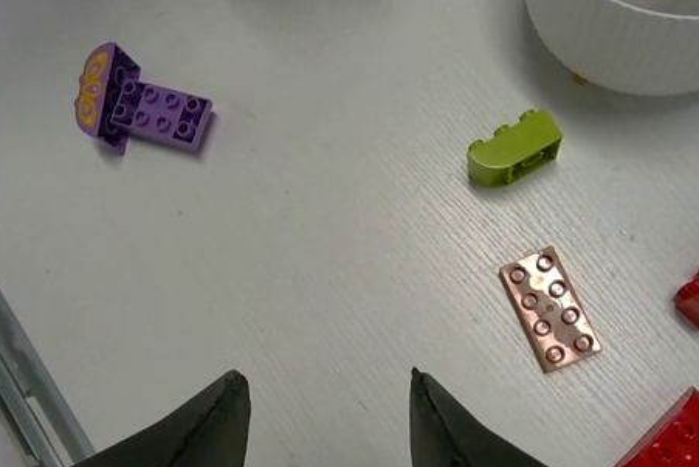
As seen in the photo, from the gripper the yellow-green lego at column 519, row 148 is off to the right.
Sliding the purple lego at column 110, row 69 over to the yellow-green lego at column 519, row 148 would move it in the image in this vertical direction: down.
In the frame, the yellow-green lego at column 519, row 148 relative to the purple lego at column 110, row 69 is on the right.
